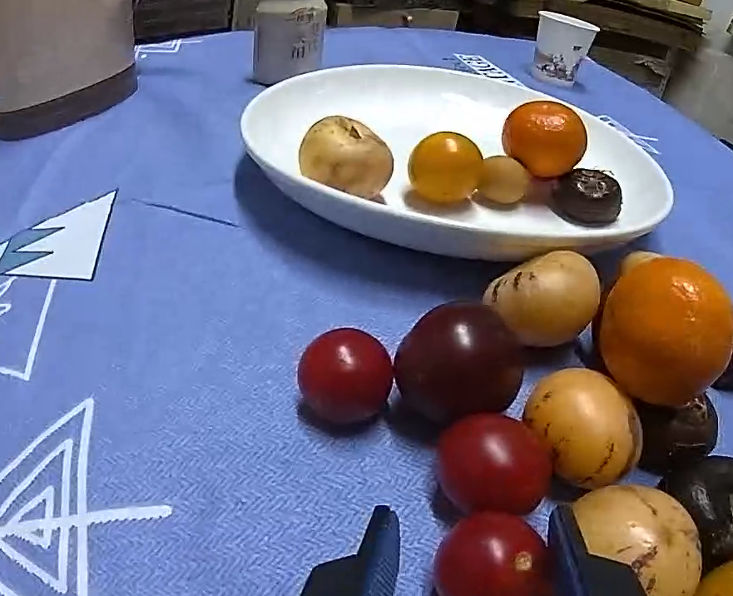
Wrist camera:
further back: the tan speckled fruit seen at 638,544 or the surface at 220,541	The surface at 220,541
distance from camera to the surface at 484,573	99mm
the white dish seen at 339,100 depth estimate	353mm
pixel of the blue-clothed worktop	138,323
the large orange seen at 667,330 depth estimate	128mm
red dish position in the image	No red dish in view
